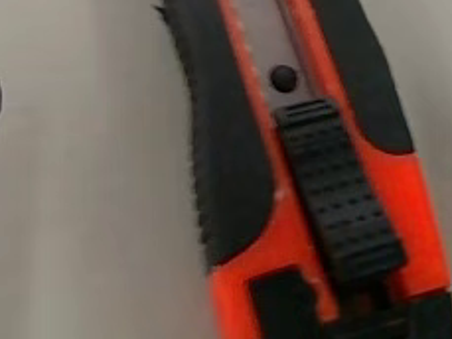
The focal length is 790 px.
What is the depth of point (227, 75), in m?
0.133
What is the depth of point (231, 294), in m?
0.120
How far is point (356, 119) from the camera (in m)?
0.129
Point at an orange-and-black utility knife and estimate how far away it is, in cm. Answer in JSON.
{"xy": [326, 261], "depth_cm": 11.9}
